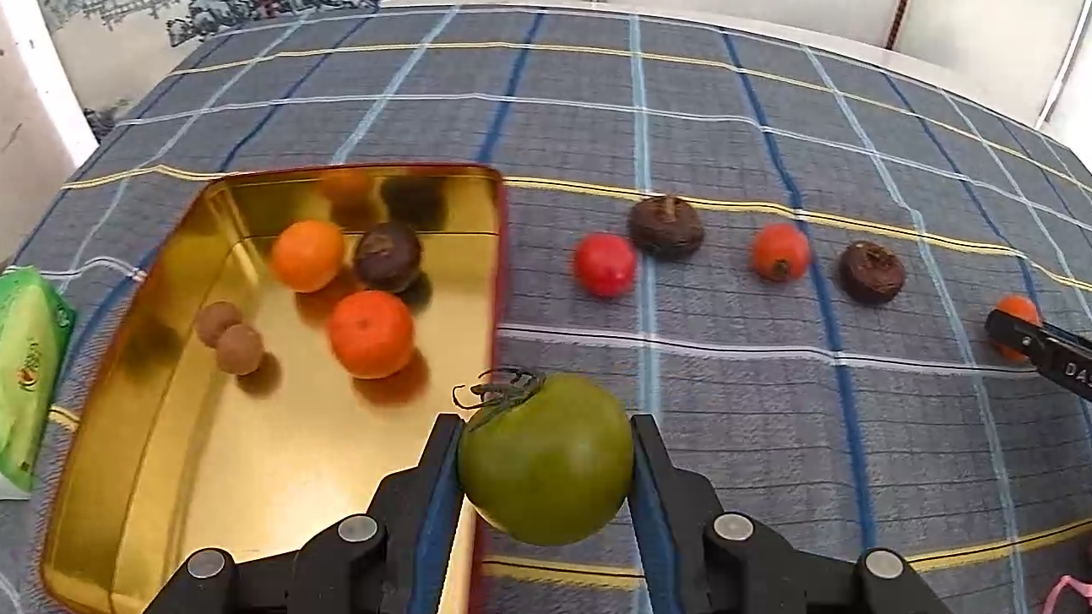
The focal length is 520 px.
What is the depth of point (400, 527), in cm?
7.6
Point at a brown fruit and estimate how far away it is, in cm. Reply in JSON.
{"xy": [237, 346], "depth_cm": 21.4}
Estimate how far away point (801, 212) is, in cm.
30.9
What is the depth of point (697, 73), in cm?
43.5
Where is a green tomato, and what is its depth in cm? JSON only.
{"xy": [547, 456], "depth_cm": 9.4}
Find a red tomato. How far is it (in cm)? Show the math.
Location: (603, 258)
Opposite edges: (605, 234), (605, 297)
Span in pixels = 297 - 234 = 63 px
Actual span: about 3.1 cm
Distance from the camera = focal length * actual span / span in pixels = 520 * 3.1 / 63 = 25.6 cm
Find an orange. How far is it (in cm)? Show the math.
Location: (369, 327)
Opposite edges: (358, 292), (386, 376)
Span in pixels = sqrt((386 - 358)^2 + (376 - 292)^2) = 89 px
Actual span: about 3.8 cm
Distance from the camera = focal length * actual span / span in pixels = 520 * 3.8 / 89 = 22.2 cm
